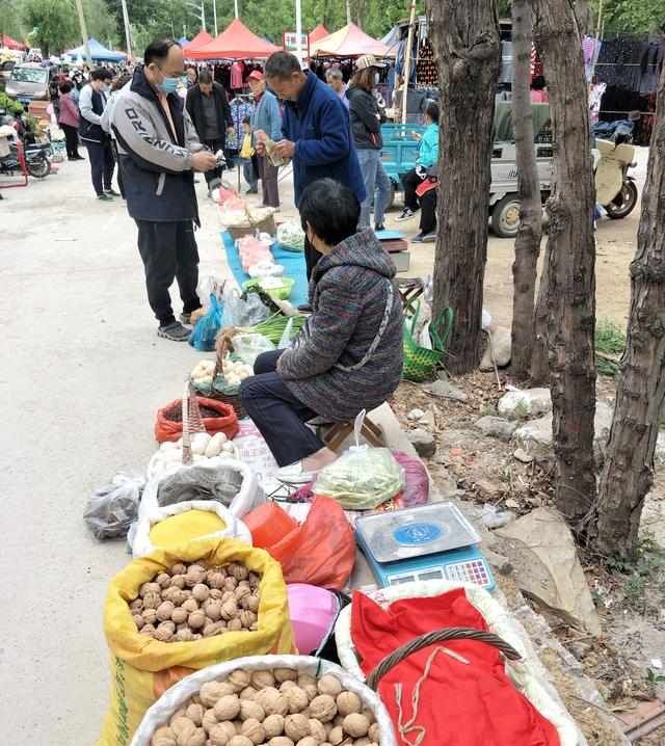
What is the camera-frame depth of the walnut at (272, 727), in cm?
144.4
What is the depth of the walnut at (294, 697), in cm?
151.2
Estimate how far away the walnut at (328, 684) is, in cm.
155.7
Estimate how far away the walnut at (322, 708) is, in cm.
150.6
